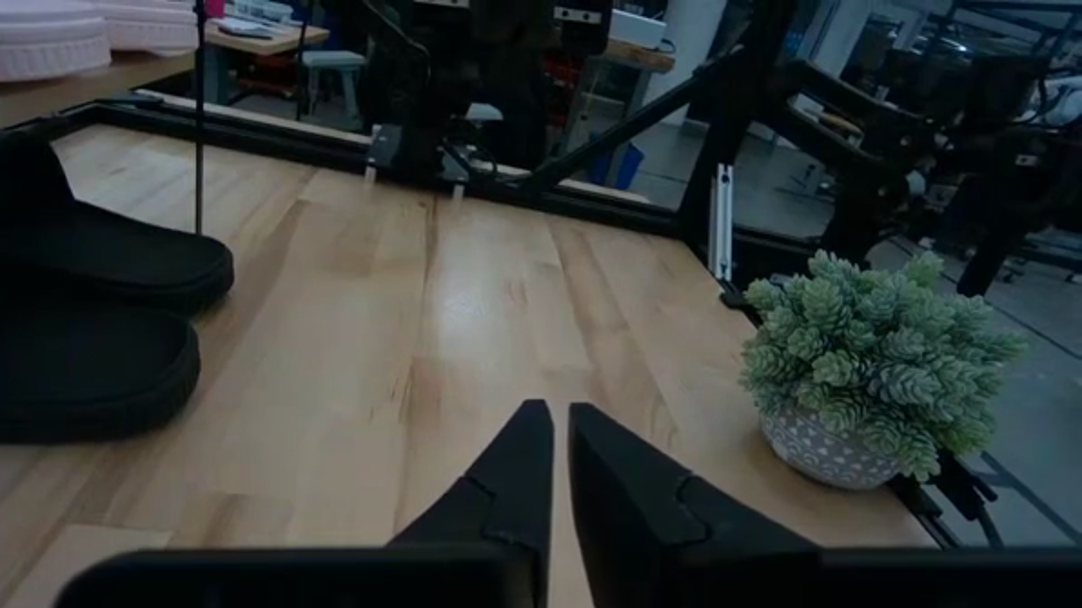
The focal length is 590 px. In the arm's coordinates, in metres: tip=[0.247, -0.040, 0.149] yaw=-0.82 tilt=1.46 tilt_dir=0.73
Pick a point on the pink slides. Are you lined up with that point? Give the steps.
Pink slides: pixel (11, 37)
Spot straight below the gripper: below the image
Offset right in the image: about -0.214 m
Offset up in the image: about 0.163 m
Image right, in the arm's axes = (cos(yaw), sin(yaw)) = (cos(-0.82), sin(-0.82)) = (0.682, -0.731)
Image up, in the arm's axes = (-sin(yaw), cos(yaw)) = (0.731, 0.682)
Move = offset right * image right + offset up * image up = -0.214 * (0.682, -0.731) + 0.163 * (0.731, 0.682) = (-0.027, 0.268) m
New position = tip + move = (0.247, -0.040) + (-0.027, 0.268) = (0.220, 0.228) m
Distance to move = sqrt((-0.027)^2 + 0.268^2) = 0.269 m
Lined up (within 0.02 m)? 0.269 >= 0.02, so no
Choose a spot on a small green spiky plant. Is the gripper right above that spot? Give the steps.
Small green spiky plant: pixel (874, 371)
Spot straight below the gripper: below the image
Offset right in the image: about 0.217 m
Offset up in the image: about 0.199 m
Image right, in the arm's axes = (cos(yaw), sin(yaw)) = (cos(-0.82), sin(-0.82)) = (0.682, -0.731)
Image up, in the arm's axes = (-sin(yaw), cos(yaw)) = (0.731, 0.682)
Move = offset right * image right + offset up * image up = 0.217 * (0.682, -0.731) + 0.199 * (0.731, 0.682) = (0.293, -0.023) m
New position = tip + move = (0.247, -0.040) + (0.293, -0.023) = (0.540, -0.063) m
Distance to move = sqrt(0.293^2 + (-0.023)^2) = 0.294 m
Lined up (within 0.02 m)? 0.294 >= 0.02, so no
